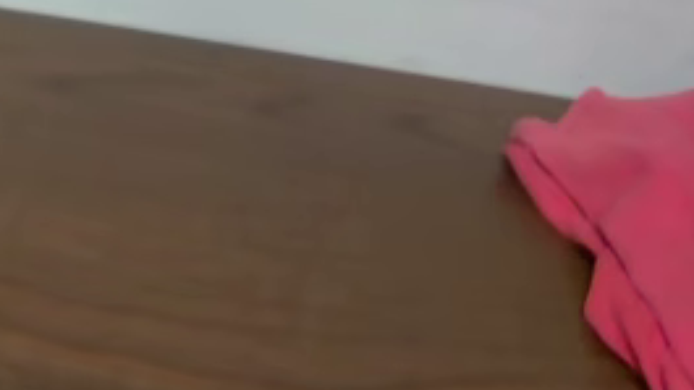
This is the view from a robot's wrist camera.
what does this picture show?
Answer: it shows a pinkish-red cloth lying on a brown wooden surface with a pale background behind it.
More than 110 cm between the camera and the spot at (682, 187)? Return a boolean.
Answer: false
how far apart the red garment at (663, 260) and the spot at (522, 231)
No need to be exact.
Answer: approximately 7 cm
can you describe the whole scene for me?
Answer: a brown wooden surface fills most of the view, with a pale whitish area behind it along the top. a crumpled pinkish-red piece of fabric lies at the right side, partly cut off by the edge of the photo. the image is fairly blurry.
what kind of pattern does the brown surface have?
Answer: it has a wood grain look with soft darker streaks.
